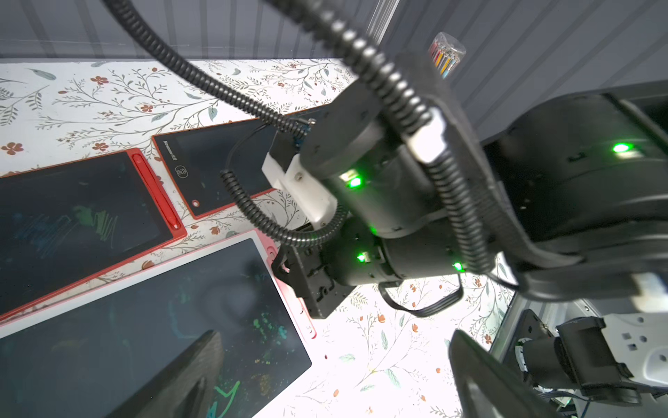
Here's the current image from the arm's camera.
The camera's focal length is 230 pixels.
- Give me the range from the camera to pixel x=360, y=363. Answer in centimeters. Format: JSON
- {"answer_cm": 29.2}
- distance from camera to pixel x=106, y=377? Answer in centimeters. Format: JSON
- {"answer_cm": 20.4}
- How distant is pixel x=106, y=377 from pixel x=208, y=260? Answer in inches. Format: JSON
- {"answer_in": 4.8}
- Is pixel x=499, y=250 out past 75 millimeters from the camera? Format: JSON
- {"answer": true}
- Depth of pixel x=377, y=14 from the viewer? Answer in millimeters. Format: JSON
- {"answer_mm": 670}
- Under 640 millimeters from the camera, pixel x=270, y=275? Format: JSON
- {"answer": true}
